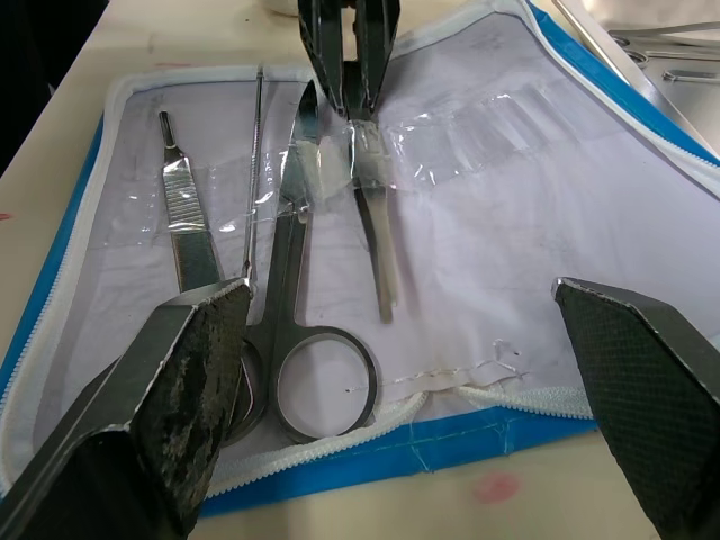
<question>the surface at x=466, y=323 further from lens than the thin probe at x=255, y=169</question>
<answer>No</answer>
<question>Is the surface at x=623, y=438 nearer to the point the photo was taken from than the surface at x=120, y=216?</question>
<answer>Yes</answer>
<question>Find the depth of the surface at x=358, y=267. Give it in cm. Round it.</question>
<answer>11 cm</answer>
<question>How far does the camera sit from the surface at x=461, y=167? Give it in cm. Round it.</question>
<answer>13 cm</answer>
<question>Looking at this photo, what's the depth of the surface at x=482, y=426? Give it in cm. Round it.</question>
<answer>9 cm</answer>
